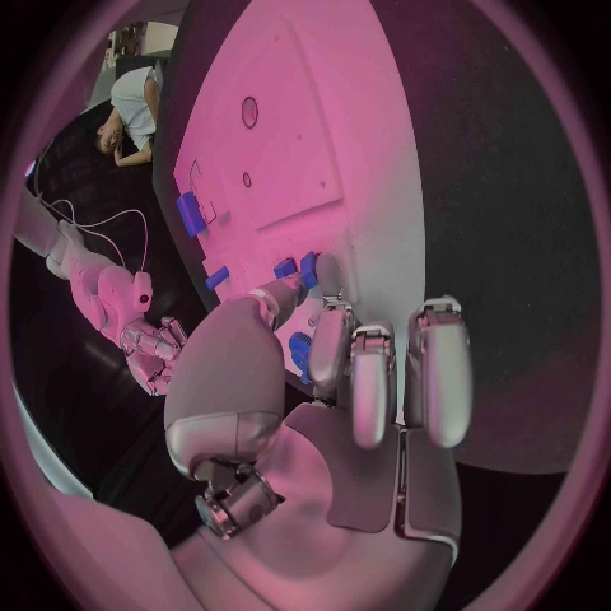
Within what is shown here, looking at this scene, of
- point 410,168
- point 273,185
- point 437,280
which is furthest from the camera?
point 273,185

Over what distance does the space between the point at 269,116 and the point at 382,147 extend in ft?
0.283

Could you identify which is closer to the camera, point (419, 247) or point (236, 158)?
point (419, 247)

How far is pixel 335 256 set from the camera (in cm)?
13.4

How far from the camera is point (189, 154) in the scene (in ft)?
0.621

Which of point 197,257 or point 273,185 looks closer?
point 273,185

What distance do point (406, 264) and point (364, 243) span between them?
3.3 cm

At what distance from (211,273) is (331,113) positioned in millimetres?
315

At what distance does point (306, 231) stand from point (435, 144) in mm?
109

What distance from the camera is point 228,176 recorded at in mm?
162

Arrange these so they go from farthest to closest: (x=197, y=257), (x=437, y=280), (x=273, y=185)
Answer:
(x=197, y=257) > (x=273, y=185) > (x=437, y=280)

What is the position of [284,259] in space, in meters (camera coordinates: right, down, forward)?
(-0.024, -0.037, 0.169)

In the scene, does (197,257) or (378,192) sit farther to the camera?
(197,257)

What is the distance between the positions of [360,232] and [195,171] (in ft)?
0.690

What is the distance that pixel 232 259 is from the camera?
0.242 meters

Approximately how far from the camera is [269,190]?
13.6 centimetres

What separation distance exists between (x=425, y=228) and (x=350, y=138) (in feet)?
0.218

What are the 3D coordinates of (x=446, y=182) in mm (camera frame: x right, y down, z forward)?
(79, -57, 71)

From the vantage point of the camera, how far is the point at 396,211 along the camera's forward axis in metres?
0.097

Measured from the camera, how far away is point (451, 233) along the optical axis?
0.269ft

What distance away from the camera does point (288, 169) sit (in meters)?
0.116

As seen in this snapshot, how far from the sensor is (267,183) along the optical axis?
134 mm

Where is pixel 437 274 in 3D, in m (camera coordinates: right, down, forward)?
(0.089, -0.017, 0.099)
